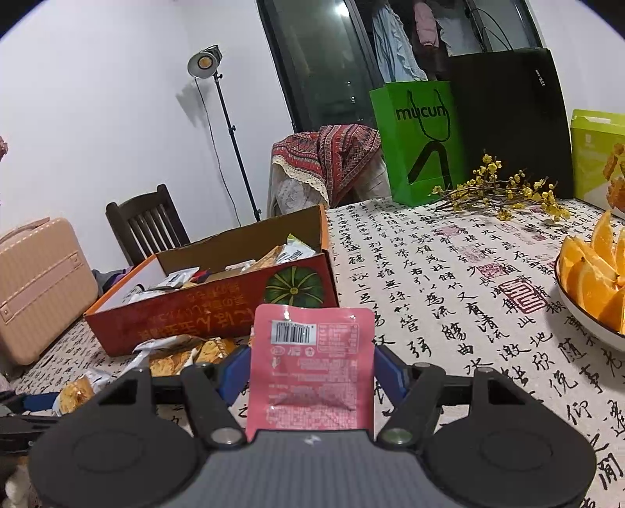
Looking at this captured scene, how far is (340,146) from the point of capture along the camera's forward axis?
1083 millimetres

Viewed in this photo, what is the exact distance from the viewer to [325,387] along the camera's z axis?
0.12 metres

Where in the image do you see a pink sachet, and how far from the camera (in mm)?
(313, 360), 131 mm

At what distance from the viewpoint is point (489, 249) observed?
328 mm

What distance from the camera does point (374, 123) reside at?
182.8 centimetres

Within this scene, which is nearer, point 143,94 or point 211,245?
point 211,245

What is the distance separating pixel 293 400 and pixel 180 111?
1.90m

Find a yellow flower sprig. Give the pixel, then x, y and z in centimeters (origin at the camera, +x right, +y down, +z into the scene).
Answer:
[504,192], at (35.2, -16.6, 43.3)

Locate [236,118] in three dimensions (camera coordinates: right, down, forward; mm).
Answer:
(-493, -1043, 1599)

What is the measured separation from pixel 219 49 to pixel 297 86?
0.62 m

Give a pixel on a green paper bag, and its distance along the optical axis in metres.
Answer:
(418, 141), 0.519 metres

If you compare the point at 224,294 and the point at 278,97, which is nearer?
the point at 224,294

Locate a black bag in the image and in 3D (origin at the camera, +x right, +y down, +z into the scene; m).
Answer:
(512, 117), at (0.393, -0.325, 0.404)

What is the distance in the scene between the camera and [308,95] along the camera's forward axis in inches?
68.35

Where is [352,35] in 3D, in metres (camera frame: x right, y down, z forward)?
(0.277, -1.763, 1.504)

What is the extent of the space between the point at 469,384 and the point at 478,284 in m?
0.23

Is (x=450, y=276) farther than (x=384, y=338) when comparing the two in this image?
Yes

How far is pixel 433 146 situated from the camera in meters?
0.53

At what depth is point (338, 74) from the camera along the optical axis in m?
1.67

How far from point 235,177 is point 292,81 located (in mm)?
807

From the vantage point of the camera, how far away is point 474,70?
15.99 inches
